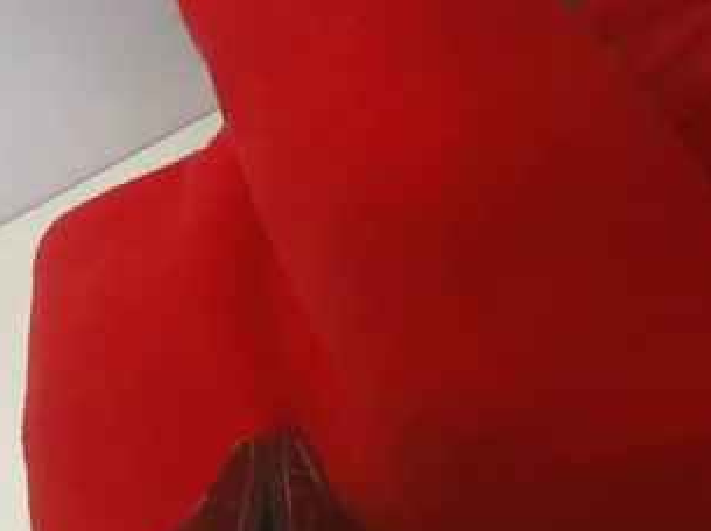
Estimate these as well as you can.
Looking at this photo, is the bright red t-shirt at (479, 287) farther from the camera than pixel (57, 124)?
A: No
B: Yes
A
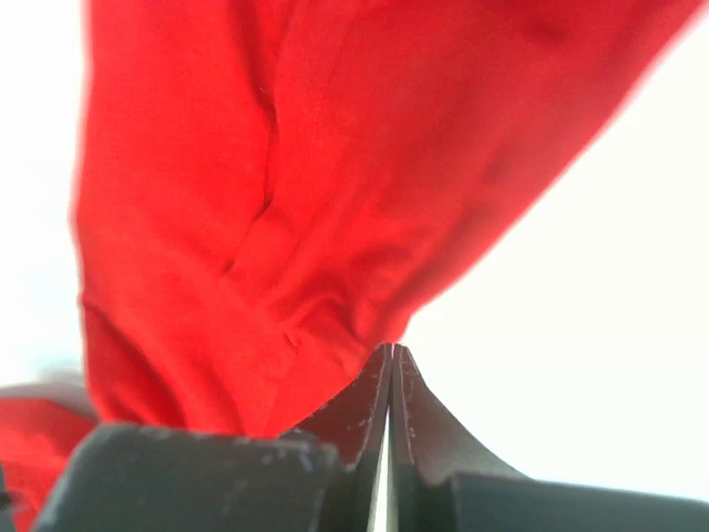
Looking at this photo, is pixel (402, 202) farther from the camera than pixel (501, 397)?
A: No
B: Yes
A
